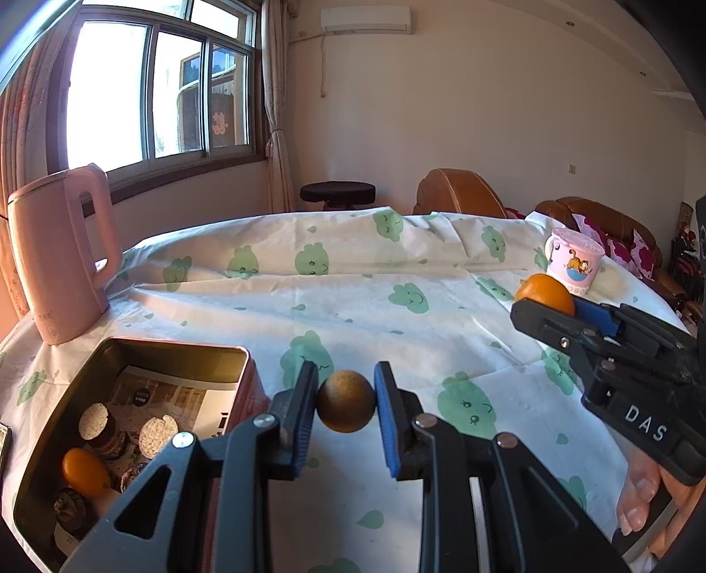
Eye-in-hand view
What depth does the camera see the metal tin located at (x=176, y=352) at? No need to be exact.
I'd say 17 centimetres.
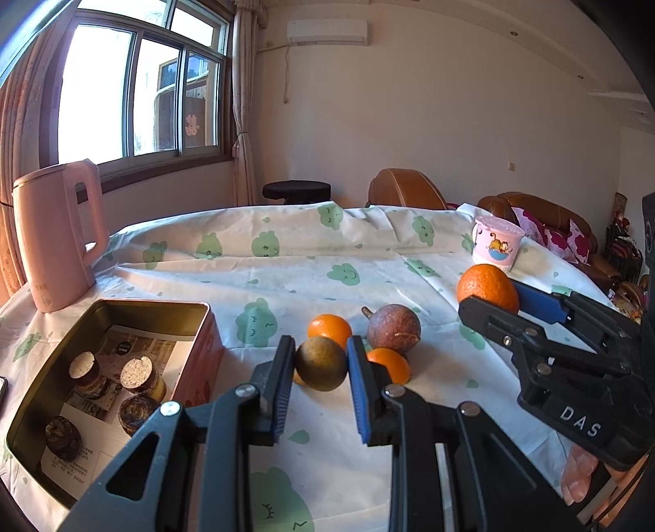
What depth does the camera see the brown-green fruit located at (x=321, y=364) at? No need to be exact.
I'd say 11 centimetres.
